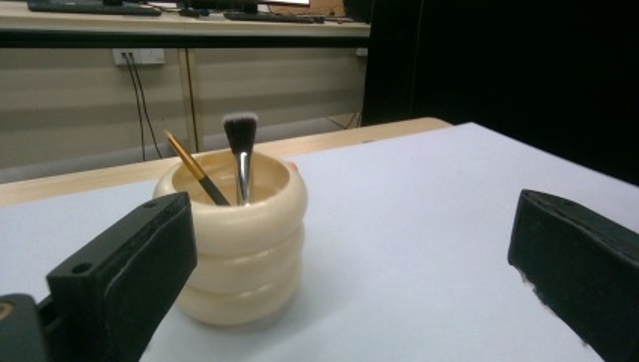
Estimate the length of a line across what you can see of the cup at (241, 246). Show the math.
Physical span ≈ 12.7 cm
Endpoints: (221, 152), (257, 320)
Span in the image = √((257 − 221)² + (320 − 152)²) = 172 px
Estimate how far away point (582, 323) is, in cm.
7.0
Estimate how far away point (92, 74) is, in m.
1.175
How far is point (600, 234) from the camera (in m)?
0.067
